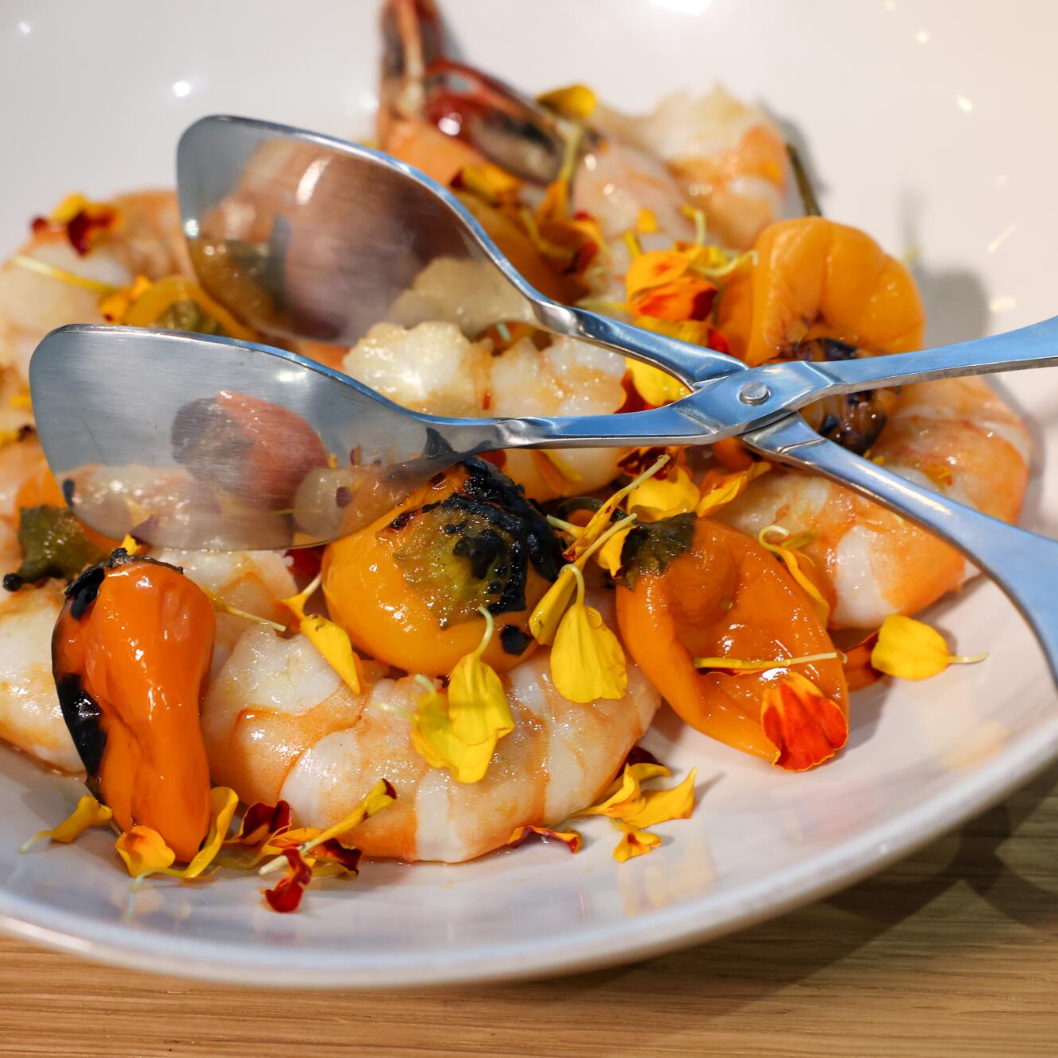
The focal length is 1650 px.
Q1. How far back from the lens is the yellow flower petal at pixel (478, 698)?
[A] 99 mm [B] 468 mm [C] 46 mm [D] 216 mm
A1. D

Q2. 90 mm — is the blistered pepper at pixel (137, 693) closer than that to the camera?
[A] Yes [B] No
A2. B

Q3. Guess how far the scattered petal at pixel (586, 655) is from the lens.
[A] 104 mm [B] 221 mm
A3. B

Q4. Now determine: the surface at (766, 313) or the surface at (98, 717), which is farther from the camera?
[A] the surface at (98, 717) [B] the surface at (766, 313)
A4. B

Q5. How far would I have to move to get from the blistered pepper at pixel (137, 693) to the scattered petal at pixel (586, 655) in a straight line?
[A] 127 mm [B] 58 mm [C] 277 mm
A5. B

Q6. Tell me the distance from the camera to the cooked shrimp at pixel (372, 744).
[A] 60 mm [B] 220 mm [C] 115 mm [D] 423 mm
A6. B

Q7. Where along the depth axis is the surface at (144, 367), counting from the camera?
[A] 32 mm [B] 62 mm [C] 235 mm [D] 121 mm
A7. C

